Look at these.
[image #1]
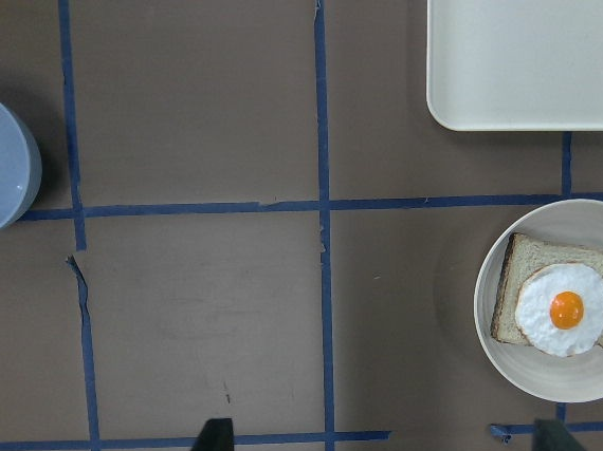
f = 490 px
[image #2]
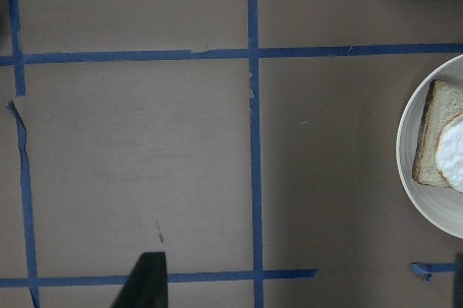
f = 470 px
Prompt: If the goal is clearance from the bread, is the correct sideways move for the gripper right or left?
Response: left

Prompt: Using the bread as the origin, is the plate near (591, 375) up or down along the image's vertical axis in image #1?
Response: down

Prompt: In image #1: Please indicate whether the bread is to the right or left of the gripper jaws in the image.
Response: right

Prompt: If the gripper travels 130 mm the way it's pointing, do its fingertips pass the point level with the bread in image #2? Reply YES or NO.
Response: NO

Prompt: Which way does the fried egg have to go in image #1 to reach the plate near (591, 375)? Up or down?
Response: down

